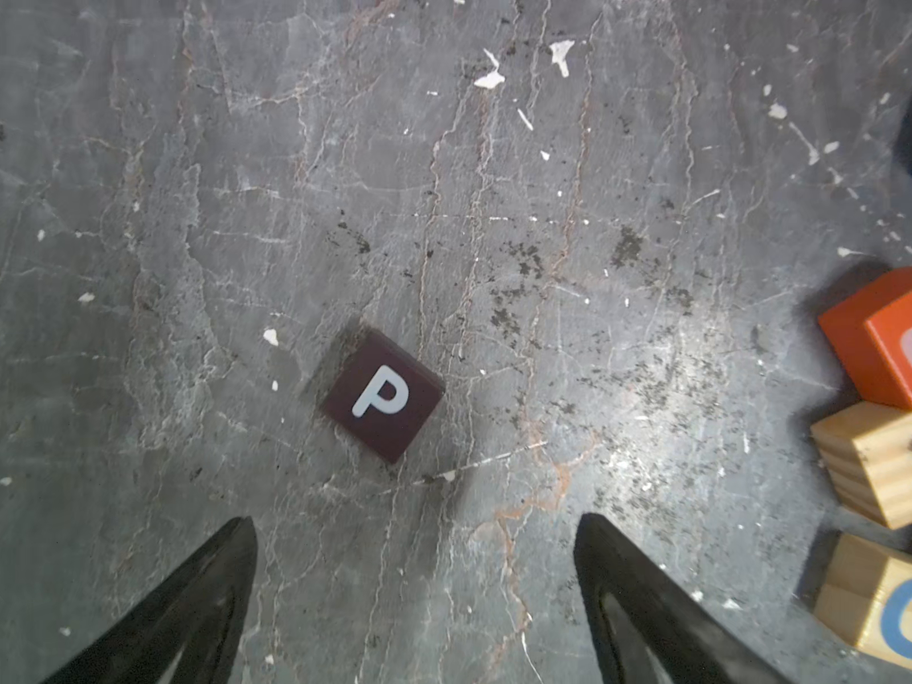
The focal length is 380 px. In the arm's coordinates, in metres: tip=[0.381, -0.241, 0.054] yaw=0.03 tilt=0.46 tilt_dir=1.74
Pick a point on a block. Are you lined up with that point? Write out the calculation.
Block: at (863, 604)
Spot straight below the gripper: (424, 481)
Error right in the picture ≈ 0.135 m
Error up in the picture ≈ -0.030 m
Picture right, in the arm's axes = (cos(yaw), sin(yaw)) = (cos(0.03), sin(0.03)) = (1.000, 0.030)
Picture up, in the arm's axes = (-sin(yaw), cos(yaw)) = (-0.030, 1.000)
Move = error right × picture right + error up × picture up = 0.135 × (1.000, 0.030) + (-0.030) × (-0.030, 1.000) = (0.136, -0.026) m
New position = tip + move = (0.381, -0.241) + (0.136, -0.026) = (0.517, -0.267) m
Length of the move = √(0.136² + (-0.026)²) = 0.138 m
Lined up (within 0.02 m)? 0.138 ≥ 0.02, so no
